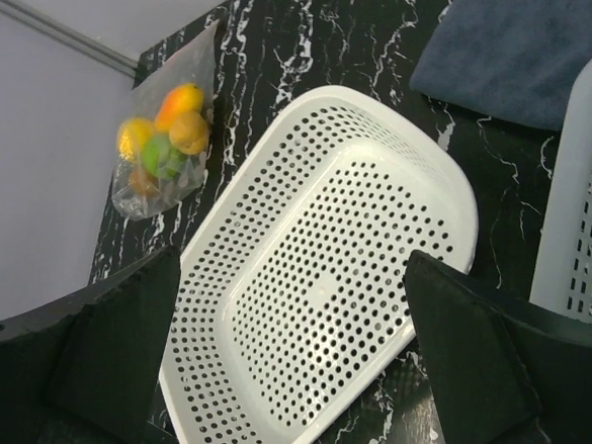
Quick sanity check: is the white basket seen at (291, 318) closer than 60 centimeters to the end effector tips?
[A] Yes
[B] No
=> [A]
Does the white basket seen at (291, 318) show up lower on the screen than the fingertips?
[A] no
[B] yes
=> [B]
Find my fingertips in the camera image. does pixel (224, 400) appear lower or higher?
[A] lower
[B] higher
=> [A]
